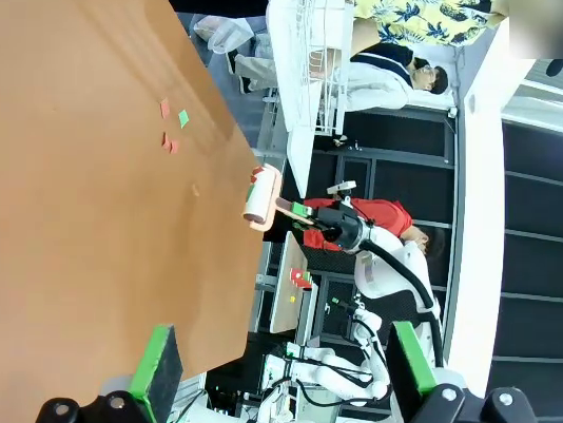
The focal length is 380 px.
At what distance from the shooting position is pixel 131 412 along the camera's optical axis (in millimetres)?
90

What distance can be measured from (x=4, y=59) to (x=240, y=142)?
0.724 m

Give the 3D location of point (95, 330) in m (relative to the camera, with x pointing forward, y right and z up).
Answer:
(0.431, -0.237, -0.150)

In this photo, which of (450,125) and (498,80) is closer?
(498,80)

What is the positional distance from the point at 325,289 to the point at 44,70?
353.7cm

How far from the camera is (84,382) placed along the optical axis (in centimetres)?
40.4

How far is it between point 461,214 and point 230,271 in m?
3.271

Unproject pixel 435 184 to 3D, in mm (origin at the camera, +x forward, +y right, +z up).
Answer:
(3841, 1641, 301)

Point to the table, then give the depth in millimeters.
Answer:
(47,178), 335 millimeters

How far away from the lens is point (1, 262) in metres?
0.280

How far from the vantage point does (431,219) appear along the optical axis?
12.318ft

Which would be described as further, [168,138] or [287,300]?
[287,300]

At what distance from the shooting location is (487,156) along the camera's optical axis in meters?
3.607

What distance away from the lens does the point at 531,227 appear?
3395mm

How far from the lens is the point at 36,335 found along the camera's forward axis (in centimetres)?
32.4

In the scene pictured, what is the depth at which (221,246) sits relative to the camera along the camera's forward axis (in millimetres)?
892

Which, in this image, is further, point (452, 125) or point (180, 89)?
point (452, 125)

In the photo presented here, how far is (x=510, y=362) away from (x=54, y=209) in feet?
13.195
